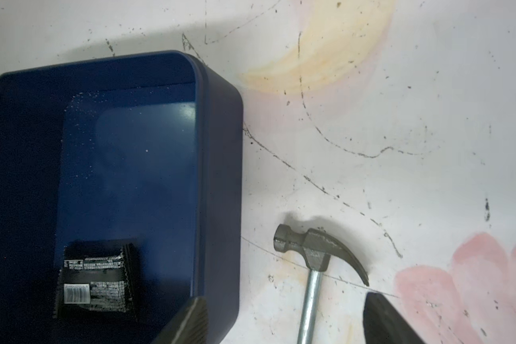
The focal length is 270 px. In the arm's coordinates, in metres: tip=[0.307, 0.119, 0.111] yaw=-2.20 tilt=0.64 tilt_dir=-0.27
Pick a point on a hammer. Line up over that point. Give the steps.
Hammer: pixel (314, 244)
Spot straight below the gripper: (316, 258)
Error right in the image ≈ -0.001 m
Error up in the image ≈ 0.008 m
Image right, in the arm's axes = (cos(yaw), sin(yaw)) = (cos(-2.20), sin(-2.20)) = (-0.589, -0.808)
Image up, in the arm's axes = (-sin(yaw), cos(yaw)) = (0.808, -0.589)
Move = error right × image right + error up × image up = -0.001 × (-0.589, -0.808) + 0.008 × (0.808, -0.589) = (0.007, -0.004) m
New position = tip + move = (0.307, 0.119) + (0.007, -0.004) = (0.314, 0.115) m
Distance to move = √(0.007² + (-0.004)²) = 0.008 m
Lined up before the move (within 0.02 m)? 0.008 < 0.02, so yes
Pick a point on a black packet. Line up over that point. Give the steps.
Black packet: pixel (96, 292)
Spot straight below the gripper: (316, 258)
Error right in the image ≈ -0.172 m
Error up in the image ≈ -0.035 m
Image right, in the arm's axes = (cos(yaw), sin(yaw)) = (cos(-2.20), sin(-2.20)) = (-0.589, -0.808)
Image up, in the arm's axes = (-sin(yaw), cos(yaw)) = (0.808, -0.589)
Move = error right × image right + error up × image up = -0.172 × (-0.589, -0.808) + (-0.035) × (0.808, -0.589) = (0.073, 0.160) m
New position = tip + move = (0.307, 0.119) + (0.073, 0.160) = (0.380, 0.279) m
Distance to move = √(0.073² + 0.160²) = 0.176 m
Lined up before the move (within 0.02 m)? 0.176 ≥ 0.02, so no
